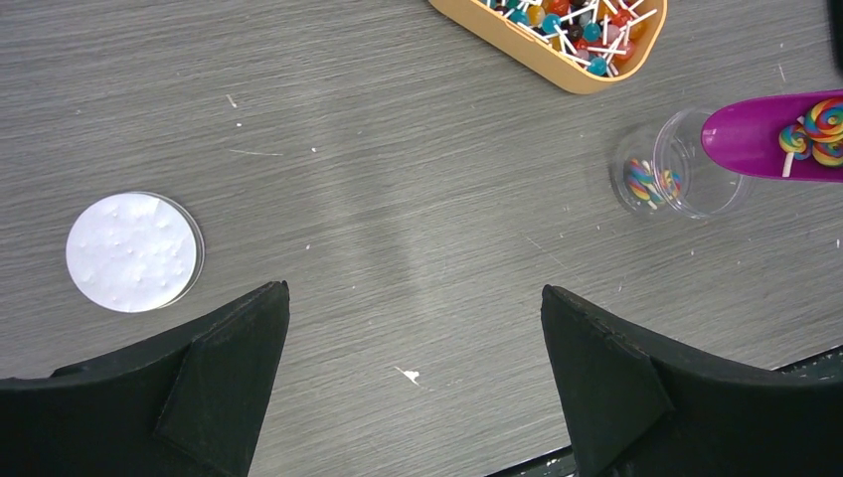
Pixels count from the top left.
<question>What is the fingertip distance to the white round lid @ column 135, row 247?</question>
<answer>24.2 centimeters.</answer>
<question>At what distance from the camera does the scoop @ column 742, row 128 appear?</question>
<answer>27.9 centimeters.</answer>
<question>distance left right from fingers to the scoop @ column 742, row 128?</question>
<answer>Right by 21.3 centimeters.</answer>
